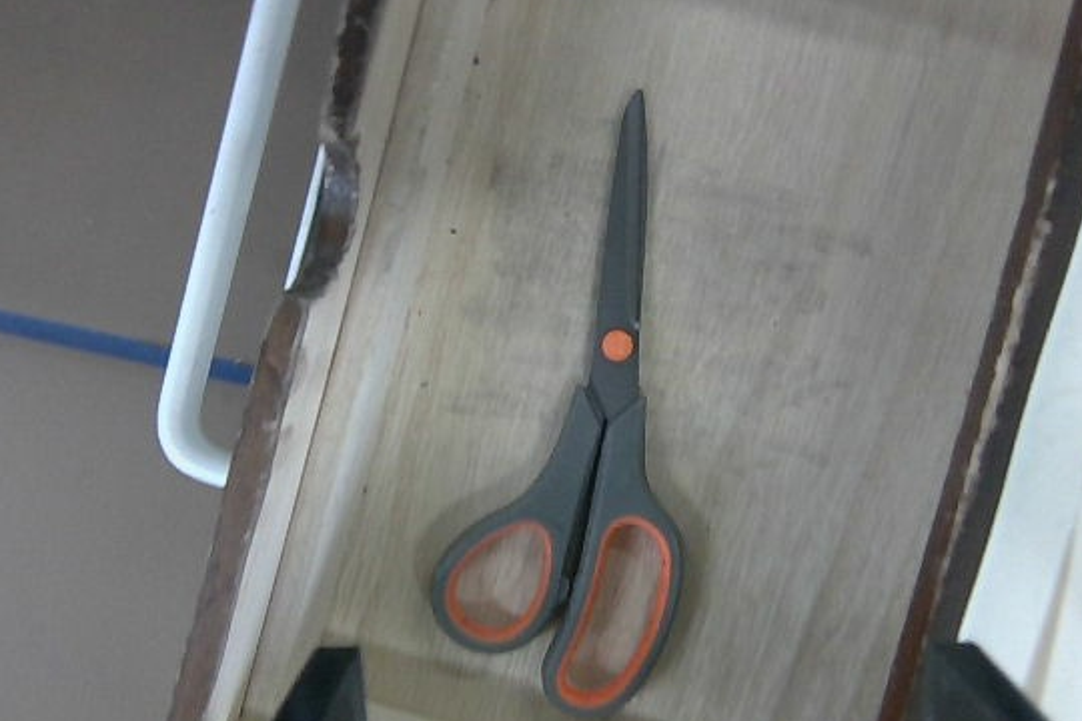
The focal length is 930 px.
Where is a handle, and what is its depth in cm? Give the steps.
Position in the image: (608, 645)
Opposite edges: (584, 548), (681, 574)
Span in the image = sqrt((681 - 584)^2 + (574 - 548)^2) = 100 px
True span: about 3.1 cm
Depth = focal length * true span / span in the image = 930 * 3.1 / 100 = 28.8 cm
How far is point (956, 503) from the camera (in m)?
0.212
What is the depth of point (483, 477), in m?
0.291
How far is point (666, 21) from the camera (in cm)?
28.2
